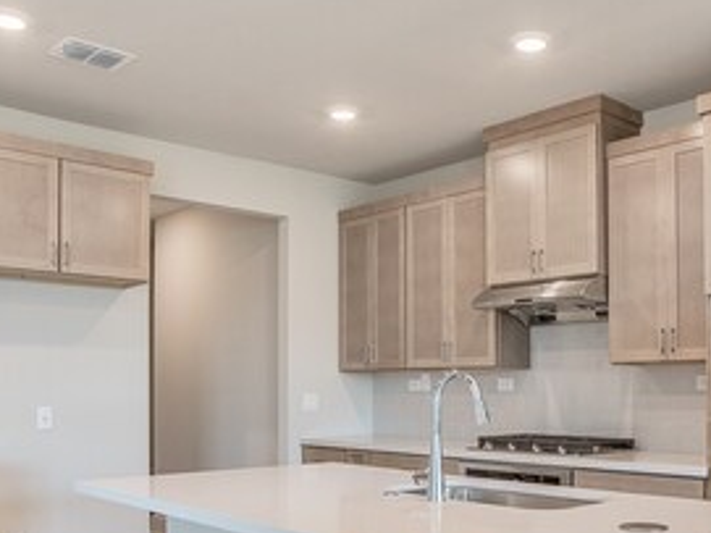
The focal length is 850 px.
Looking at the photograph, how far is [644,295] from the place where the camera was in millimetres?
3856

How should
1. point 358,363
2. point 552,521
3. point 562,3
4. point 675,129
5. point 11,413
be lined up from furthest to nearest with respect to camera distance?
point 358,363 → point 11,413 → point 675,129 → point 562,3 → point 552,521

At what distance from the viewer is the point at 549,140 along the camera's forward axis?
14.2 feet

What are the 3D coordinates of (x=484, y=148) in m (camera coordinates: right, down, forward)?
(0.78, -0.69, 5.14)

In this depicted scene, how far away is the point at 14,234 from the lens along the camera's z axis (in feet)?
13.9

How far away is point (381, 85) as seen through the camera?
4.12 m

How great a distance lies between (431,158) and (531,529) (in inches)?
150

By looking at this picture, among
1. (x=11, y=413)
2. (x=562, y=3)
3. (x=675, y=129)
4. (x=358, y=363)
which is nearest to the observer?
(x=562, y=3)

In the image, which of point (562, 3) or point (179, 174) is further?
point (179, 174)

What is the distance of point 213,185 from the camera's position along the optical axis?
5.33 m

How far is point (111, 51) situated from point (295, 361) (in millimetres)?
2370

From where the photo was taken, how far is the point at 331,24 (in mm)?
3474

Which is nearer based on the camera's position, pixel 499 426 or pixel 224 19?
pixel 224 19

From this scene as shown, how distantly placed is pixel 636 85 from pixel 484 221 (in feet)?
3.69

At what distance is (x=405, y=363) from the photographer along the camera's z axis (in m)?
5.16

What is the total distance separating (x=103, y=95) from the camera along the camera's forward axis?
14.3 ft

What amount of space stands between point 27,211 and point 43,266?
0.87 ft

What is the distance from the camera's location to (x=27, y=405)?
4566 mm

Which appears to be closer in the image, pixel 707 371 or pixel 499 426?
pixel 707 371

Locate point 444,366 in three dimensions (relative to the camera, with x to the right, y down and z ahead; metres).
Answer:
(0.54, 0.60, 4.94)

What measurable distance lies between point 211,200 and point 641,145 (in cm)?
261

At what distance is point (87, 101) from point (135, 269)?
84cm

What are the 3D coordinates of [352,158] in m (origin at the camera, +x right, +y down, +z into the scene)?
(0.01, -0.65, 5.43)
